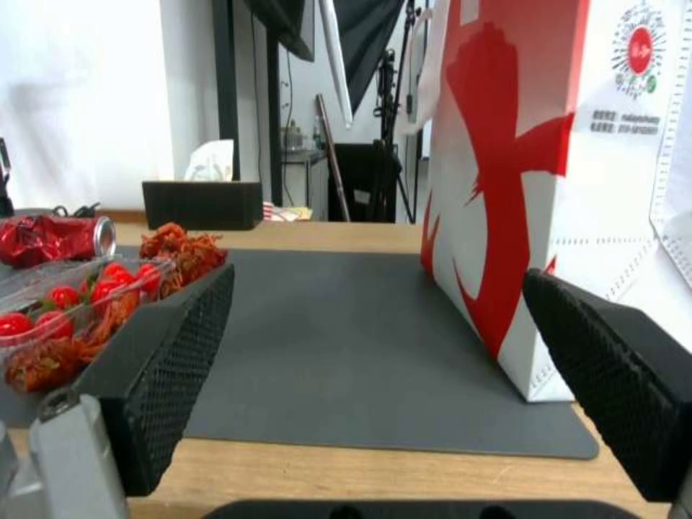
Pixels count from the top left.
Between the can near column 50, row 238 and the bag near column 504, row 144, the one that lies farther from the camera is the can.
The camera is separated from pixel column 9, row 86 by 82 cm.
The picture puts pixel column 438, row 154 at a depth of 41 cm.
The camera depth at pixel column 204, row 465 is 22 cm.
